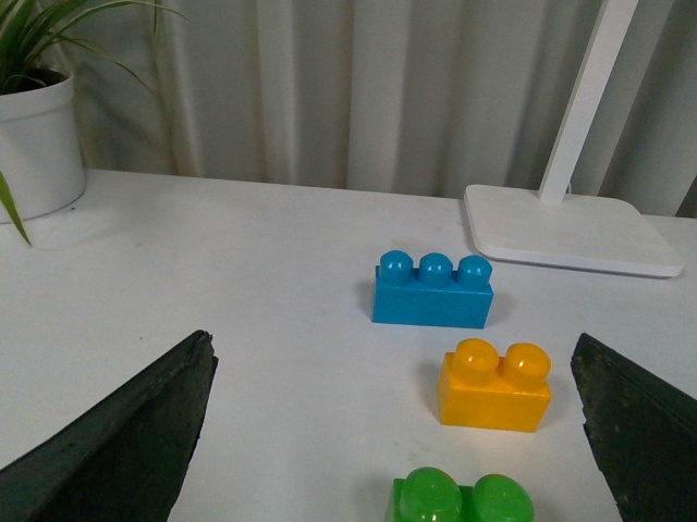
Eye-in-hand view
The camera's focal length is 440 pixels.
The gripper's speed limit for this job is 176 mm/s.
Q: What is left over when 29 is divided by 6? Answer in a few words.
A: A remainder of 5
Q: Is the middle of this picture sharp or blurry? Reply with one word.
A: Sharp
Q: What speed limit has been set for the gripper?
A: 176 mm/s
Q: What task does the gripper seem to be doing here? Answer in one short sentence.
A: It seems to be getting ready to pick up toy building bricks.
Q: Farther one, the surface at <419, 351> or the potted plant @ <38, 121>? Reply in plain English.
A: Between the surface at <419, 351> and the potted plant @ <38, 121>, the greater distance from the camera belongs to the potted plant @ <38, 121>.
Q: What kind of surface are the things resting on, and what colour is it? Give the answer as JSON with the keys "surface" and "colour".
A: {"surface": "table", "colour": "white"}
